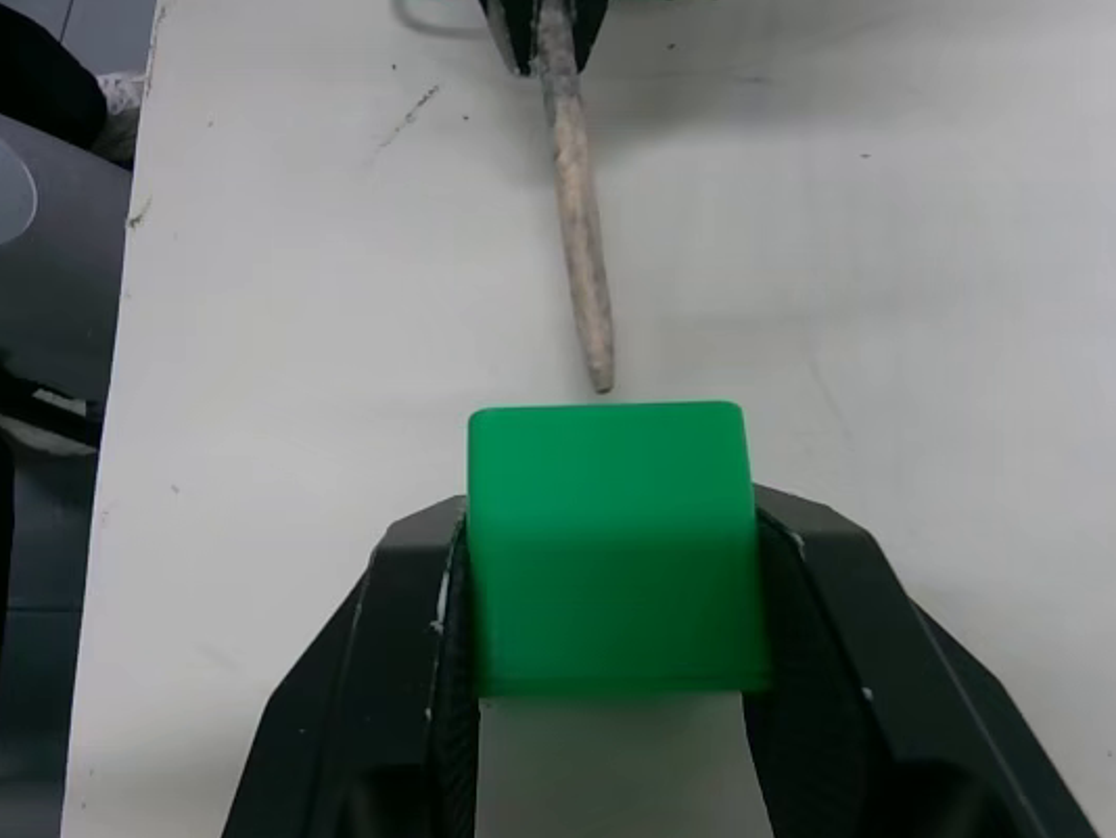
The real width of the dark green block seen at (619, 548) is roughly 2.7 centimetres.
